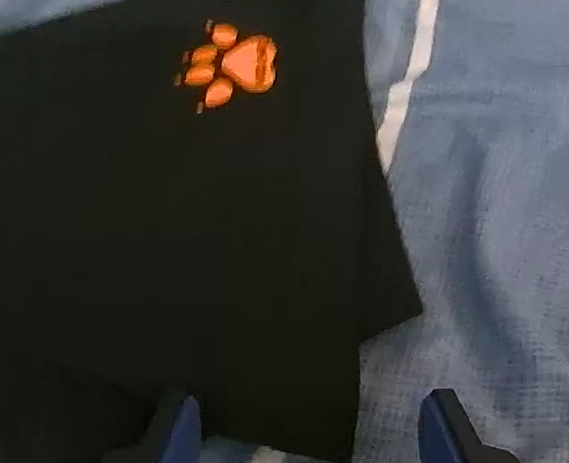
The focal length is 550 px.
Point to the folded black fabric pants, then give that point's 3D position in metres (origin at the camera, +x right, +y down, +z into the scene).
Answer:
[113,207], at (-0.061, -0.009, 0.190)

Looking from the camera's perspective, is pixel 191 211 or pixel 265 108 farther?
pixel 265 108

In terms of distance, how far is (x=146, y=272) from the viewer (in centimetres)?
17.1

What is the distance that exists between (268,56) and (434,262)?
113mm

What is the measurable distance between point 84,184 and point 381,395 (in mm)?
132

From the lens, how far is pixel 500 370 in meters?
0.14

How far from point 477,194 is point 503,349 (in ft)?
0.19

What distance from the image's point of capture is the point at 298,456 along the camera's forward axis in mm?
132

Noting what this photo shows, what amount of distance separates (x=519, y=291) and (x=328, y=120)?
0.311ft

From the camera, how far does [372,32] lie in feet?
0.76

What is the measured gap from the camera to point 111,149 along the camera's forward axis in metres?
0.21

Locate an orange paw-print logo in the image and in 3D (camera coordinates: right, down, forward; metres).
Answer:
(235, 68), at (-0.021, -0.068, 0.221)

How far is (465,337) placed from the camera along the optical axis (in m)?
0.15

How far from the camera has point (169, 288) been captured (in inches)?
6.56

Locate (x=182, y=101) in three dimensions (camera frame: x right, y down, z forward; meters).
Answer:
(-0.041, -0.053, 0.217)

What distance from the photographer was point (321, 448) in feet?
0.43

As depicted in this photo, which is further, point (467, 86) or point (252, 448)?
point (467, 86)

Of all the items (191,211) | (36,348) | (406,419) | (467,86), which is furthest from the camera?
(467,86)

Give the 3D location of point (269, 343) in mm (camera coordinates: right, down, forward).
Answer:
(-4, 31, 151)
